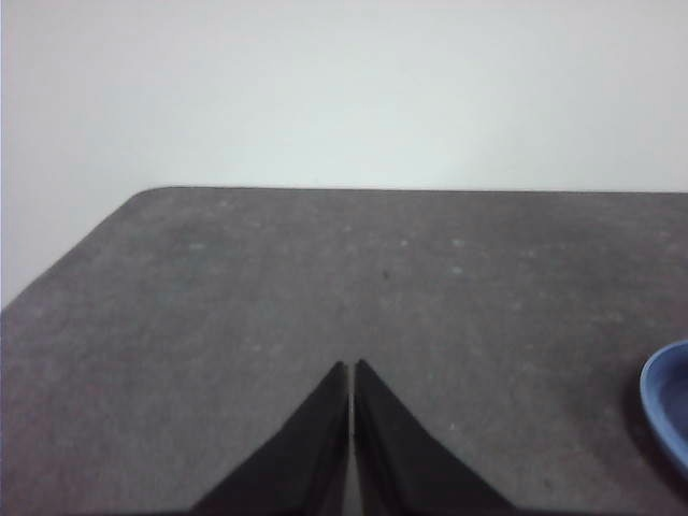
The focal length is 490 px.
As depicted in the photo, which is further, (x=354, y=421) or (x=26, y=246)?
(x=26, y=246)

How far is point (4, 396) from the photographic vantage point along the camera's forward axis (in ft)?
1.084

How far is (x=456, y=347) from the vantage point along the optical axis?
39.4 cm

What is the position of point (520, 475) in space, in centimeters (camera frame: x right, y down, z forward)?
(9.8, 12.7, 28.6)

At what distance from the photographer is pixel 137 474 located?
10.98 inches

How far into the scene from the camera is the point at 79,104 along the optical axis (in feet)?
2.210

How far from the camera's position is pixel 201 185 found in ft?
2.376

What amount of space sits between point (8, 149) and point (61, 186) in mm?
83

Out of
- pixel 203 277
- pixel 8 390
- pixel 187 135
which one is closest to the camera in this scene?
pixel 8 390

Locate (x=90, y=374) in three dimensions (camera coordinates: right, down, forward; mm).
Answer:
(-187, 83, 352)

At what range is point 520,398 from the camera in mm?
344

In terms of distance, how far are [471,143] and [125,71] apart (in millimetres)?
489

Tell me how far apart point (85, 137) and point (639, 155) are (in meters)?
0.804

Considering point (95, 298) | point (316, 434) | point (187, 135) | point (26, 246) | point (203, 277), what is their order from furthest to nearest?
point (26, 246) → point (187, 135) → point (203, 277) → point (95, 298) → point (316, 434)

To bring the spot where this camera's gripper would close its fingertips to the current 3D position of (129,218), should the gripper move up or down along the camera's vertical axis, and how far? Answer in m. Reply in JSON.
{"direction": "up", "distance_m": 0.080}

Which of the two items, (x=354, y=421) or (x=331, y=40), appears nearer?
(x=354, y=421)

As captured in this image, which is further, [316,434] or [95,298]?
[95,298]

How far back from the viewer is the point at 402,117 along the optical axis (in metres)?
0.693

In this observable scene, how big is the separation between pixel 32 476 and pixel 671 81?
0.839 meters

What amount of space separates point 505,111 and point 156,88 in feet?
1.593

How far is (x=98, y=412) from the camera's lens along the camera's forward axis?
0.320 meters

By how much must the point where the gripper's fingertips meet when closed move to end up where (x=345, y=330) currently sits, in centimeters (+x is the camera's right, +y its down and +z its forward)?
(-0.6, 3.1, 28.7)

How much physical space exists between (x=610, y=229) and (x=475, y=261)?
21.8cm

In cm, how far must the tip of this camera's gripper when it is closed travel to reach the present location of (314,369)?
24.9

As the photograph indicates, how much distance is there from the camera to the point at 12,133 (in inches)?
26.97

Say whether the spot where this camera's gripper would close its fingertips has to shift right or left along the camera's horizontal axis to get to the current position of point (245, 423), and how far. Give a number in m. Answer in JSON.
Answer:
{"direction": "left", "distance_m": 0.069}

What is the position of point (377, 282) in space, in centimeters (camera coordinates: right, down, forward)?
(2.6, 2.4, 48.7)
